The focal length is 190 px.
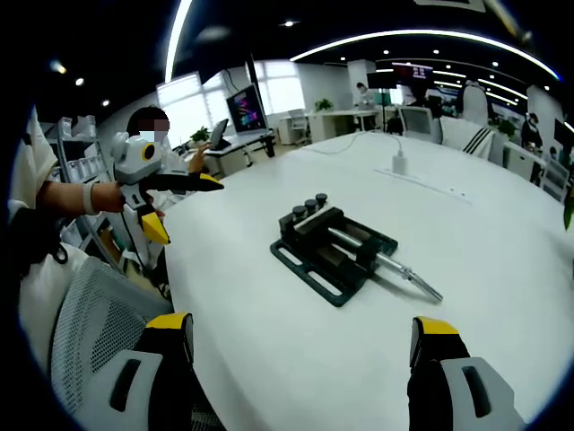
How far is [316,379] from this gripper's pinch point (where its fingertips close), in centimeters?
8.3

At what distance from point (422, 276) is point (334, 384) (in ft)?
0.566

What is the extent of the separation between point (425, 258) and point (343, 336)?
0.534ft

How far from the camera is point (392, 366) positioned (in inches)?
5.16

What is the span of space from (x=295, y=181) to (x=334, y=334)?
1.378 ft

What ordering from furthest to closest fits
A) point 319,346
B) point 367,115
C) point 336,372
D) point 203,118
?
point 203,118, point 367,115, point 319,346, point 336,372

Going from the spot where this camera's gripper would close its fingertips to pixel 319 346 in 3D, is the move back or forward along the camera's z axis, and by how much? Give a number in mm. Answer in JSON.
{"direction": "forward", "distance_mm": 43}

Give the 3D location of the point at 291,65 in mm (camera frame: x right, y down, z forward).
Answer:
(-170, -4346, 3673)

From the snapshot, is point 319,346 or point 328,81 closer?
point 319,346

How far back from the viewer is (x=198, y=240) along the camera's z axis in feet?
1.209

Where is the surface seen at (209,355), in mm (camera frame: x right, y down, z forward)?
(-104, 147, 169)

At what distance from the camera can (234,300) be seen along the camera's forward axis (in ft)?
0.765

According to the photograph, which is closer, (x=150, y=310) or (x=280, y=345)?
(x=280, y=345)

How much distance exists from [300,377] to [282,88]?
210.36 inches

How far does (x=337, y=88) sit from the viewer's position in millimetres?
4514

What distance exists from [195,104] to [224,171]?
81.36 inches

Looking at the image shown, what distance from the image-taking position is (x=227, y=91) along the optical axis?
3.341 metres

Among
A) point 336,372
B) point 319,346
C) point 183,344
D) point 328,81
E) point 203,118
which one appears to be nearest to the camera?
point 183,344

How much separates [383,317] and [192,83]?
4.897m

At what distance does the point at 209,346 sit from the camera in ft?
0.587

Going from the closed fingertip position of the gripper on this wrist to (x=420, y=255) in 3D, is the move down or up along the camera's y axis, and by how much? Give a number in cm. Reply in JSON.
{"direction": "up", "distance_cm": 2.3}

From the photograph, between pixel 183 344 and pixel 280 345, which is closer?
pixel 183 344

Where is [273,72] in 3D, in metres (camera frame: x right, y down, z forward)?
(-0.637, -3.950, 3.582)

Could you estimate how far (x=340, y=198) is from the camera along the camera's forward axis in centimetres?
40.0

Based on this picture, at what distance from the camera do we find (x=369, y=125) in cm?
359.6

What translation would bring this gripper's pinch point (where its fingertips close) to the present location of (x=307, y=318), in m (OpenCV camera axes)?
(0.006, 0.039, 0.073)

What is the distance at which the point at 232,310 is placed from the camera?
0.721 feet
